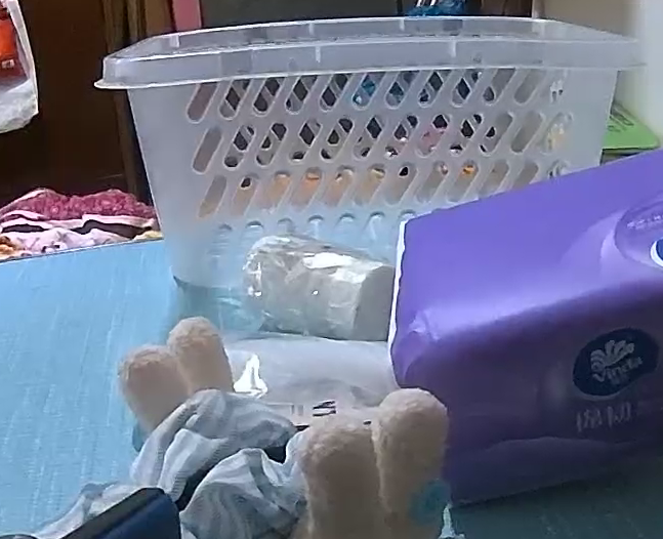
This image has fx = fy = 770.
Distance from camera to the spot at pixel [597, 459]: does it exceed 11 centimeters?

yes

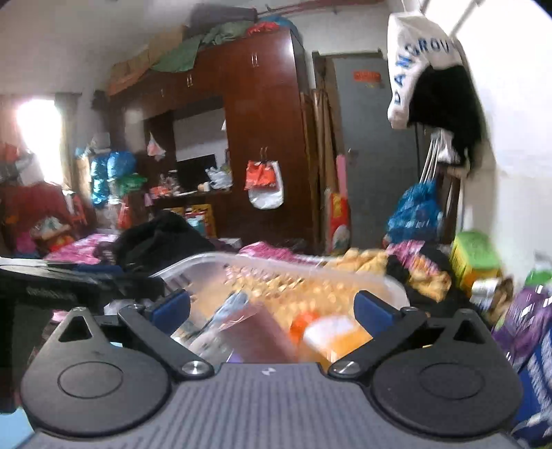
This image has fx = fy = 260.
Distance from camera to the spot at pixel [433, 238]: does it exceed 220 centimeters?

no

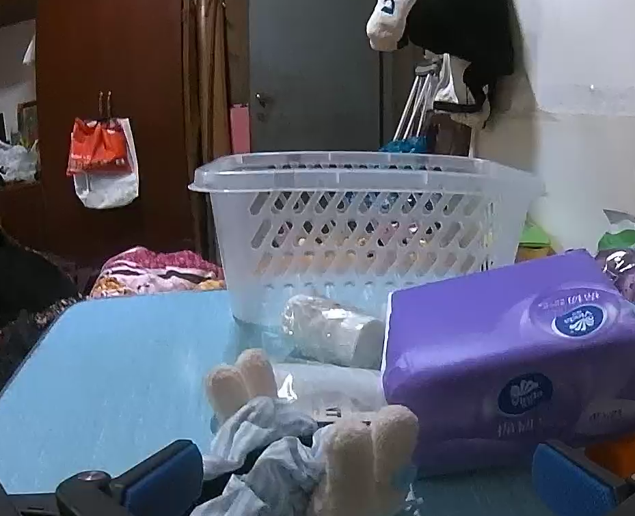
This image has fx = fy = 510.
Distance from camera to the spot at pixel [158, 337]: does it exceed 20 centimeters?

yes

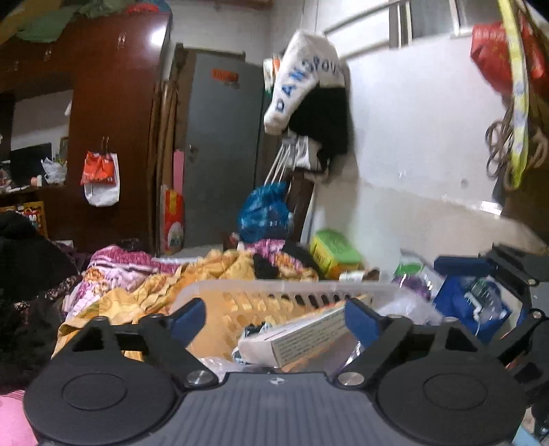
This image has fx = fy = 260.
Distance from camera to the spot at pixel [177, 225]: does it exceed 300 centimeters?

no

